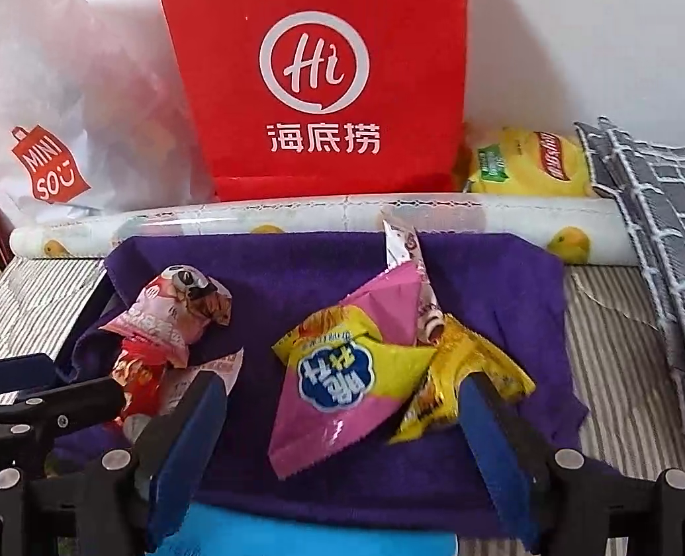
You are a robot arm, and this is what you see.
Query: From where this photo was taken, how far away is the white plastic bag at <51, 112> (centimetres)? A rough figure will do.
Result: 27 centimetres.
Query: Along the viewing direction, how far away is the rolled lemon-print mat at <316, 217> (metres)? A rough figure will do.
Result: 0.31 metres.
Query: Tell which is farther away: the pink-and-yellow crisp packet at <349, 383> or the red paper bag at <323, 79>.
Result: The red paper bag.
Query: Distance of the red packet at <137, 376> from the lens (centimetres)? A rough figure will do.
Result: 21 centimetres.
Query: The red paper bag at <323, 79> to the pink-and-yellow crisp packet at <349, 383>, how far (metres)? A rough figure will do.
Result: 0.22 metres.
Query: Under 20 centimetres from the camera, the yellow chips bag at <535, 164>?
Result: No.
